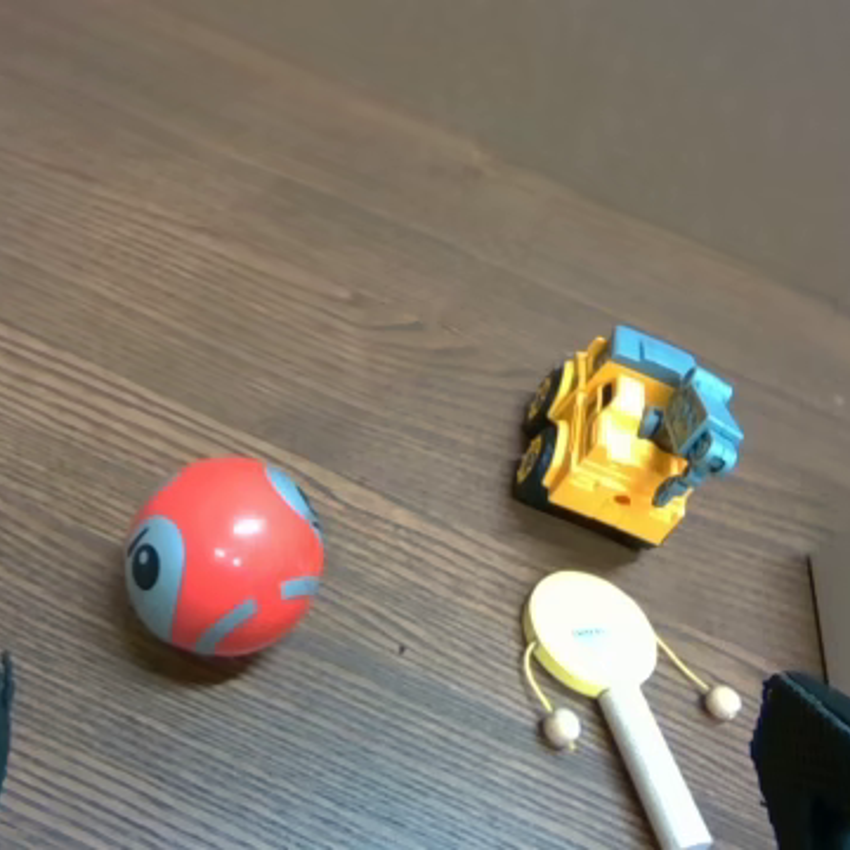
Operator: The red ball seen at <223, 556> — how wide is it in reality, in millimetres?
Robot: 56
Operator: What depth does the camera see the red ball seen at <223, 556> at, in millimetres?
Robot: 206
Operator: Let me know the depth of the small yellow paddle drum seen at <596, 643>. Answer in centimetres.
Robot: 27.9
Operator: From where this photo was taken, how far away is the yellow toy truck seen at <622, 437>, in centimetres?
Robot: 29.2
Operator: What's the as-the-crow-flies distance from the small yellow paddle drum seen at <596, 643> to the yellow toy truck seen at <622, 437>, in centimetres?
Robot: 7.7
